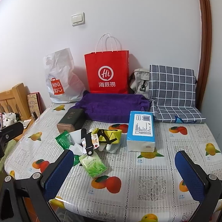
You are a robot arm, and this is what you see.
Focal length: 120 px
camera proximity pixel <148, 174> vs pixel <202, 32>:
pixel <148, 174>
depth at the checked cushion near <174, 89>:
54cm
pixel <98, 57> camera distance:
59cm
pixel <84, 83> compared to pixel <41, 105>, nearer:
pixel <84, 83>
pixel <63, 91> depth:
64cm
